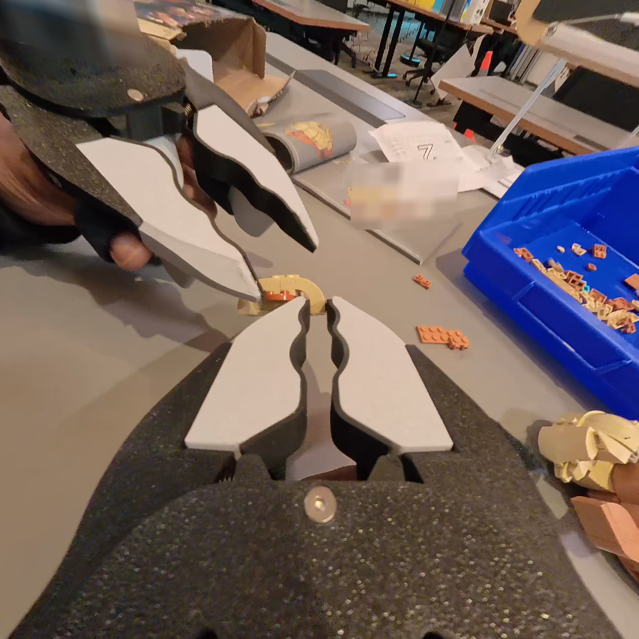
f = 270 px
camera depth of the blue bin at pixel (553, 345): 22.4 centimeters
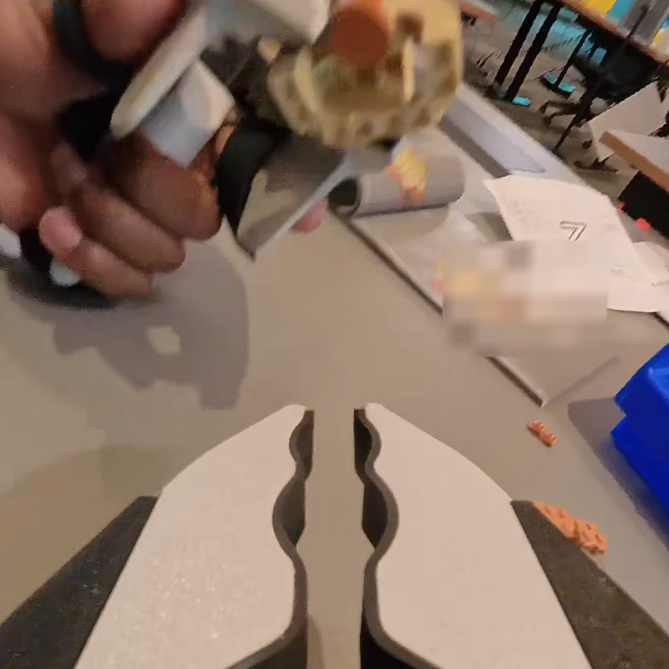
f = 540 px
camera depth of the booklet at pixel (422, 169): 43.6 centimeters
